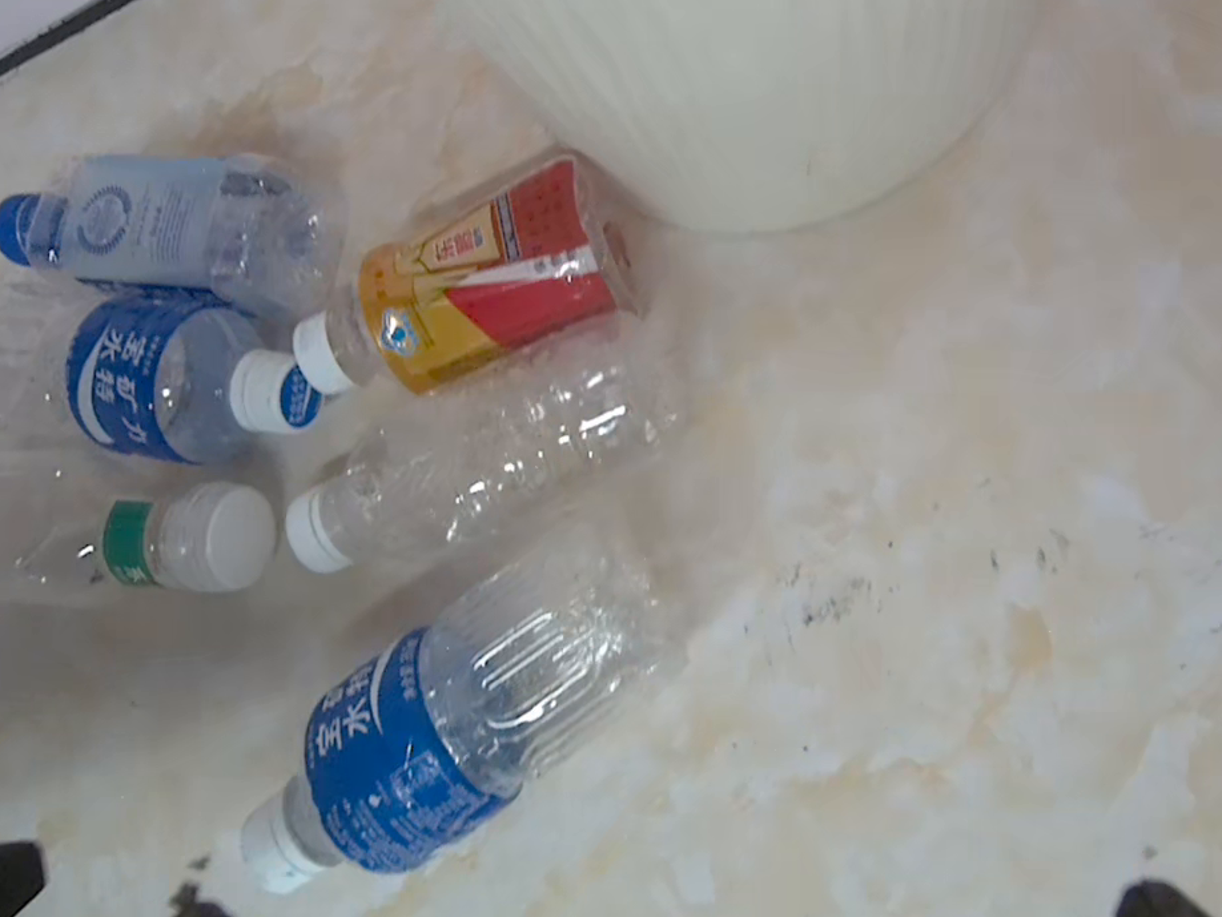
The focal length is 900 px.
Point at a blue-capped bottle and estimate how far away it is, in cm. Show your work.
Position in the image: (220, 225)
Endpoints: (155, 287), (185, 159)
Apparent size = √((185 − 155)² + (287 − 159)²) = 131 px
Physical size ≈ 5.1 cm
Distance from the camera = focal length × physical size ÷ apparent size = 900 × 5.1 ÷ 131 = 35.0 cm
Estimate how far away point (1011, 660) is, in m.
0.294
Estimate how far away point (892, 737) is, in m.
0.298
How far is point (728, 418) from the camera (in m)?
0.340
